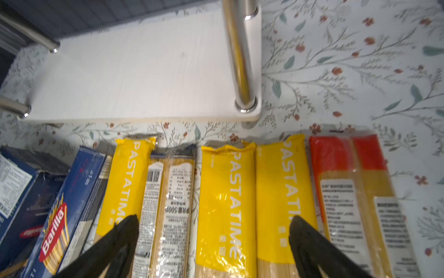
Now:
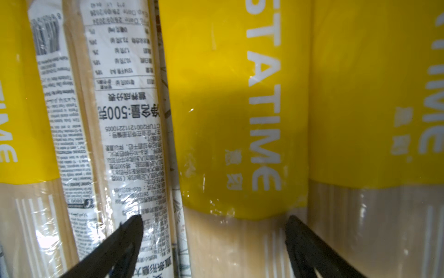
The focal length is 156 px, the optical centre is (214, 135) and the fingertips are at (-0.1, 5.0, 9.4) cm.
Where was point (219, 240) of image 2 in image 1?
out of view
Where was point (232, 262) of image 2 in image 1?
out of view
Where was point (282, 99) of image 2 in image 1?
[242, 216]
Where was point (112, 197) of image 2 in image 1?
[160, 252]
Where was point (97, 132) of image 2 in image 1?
[162, 217]
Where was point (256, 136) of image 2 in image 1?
[232, 230]
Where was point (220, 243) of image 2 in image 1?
out of view
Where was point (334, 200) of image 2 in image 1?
[262, 268]
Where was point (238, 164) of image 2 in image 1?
[224, 242]
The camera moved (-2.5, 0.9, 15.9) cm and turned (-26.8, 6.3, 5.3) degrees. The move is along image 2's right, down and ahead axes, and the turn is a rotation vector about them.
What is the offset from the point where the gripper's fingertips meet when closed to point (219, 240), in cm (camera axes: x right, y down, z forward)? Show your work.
Same point in image 1: out of view, so can't triangulate
Depth by eye ≈ 10.2 cm
Right of the camera ≈ 0.4 cm
Down from the camera ≈ 6.5 cm
Offset = (right, down, depth) - fingertips = (0.4, 6.5, 10.2) - (-0.1, 5.0, 9.4) = (0.5, 1.5, 0.8) cm
Would closing now pinch that exact spot? maybe
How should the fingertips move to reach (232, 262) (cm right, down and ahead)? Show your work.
Same point in image 1: out of view, so can't triangulate
Depth by eye ≈ 10.3 cm
Right of the camera ≈ 1.3 cm
Down from the camera ≈ 7.9 cm
Offset = (right, down, depth) - fingertips = (1.3, 7.9, 10.3) - (-0.1, 5.0, 9.4) = (1.4, 2.9, 0.9) cm
Would closing now pinch that exact spot? no
